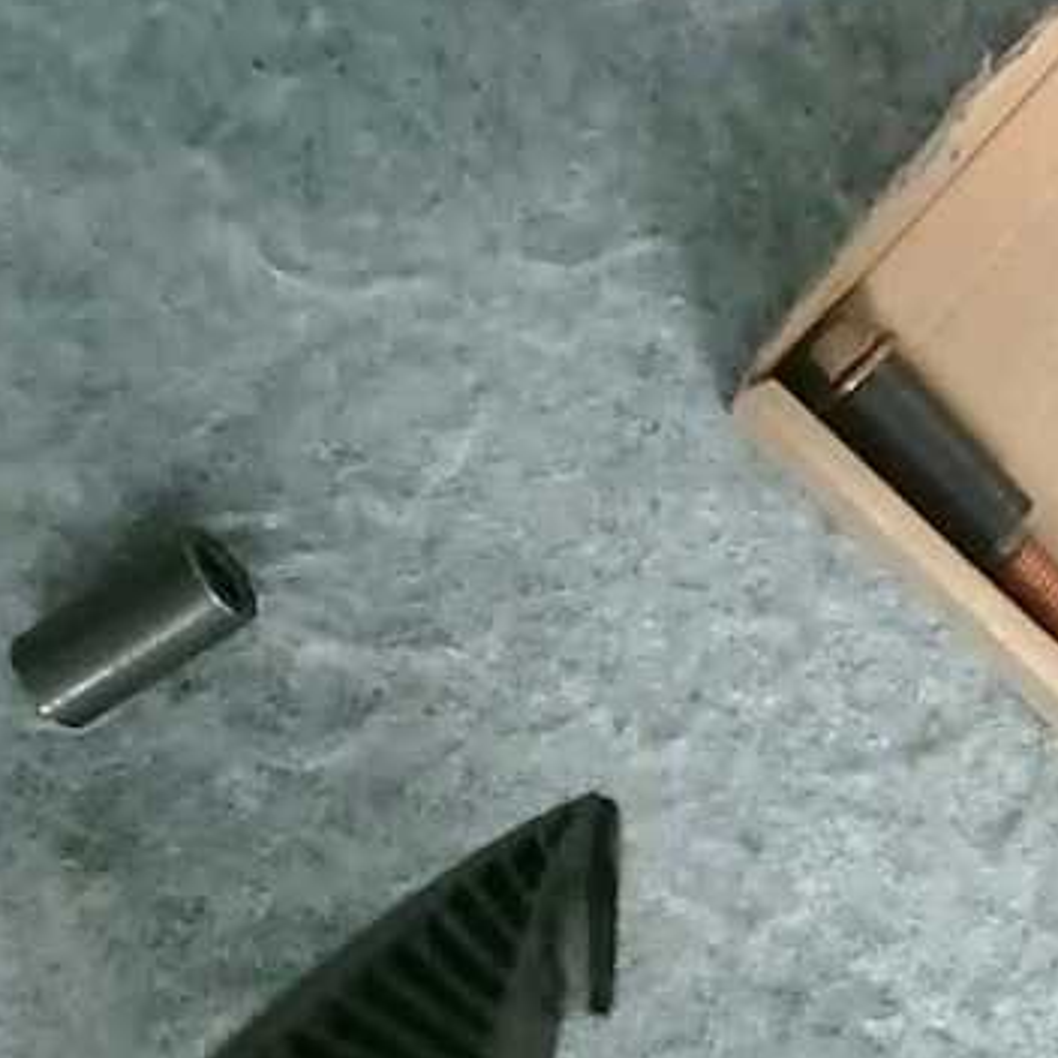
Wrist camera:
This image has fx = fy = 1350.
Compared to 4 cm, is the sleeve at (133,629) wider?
no
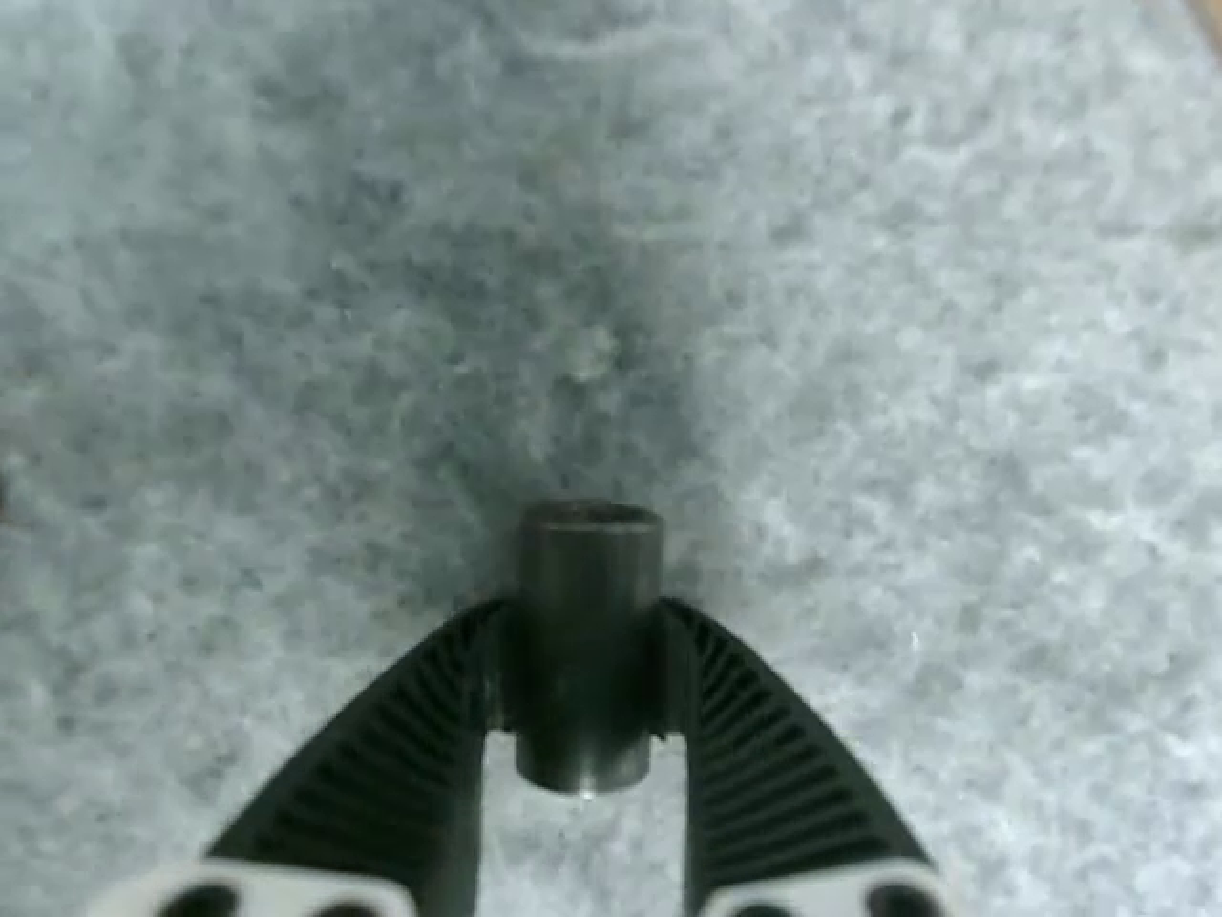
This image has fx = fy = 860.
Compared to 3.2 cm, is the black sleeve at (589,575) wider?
no
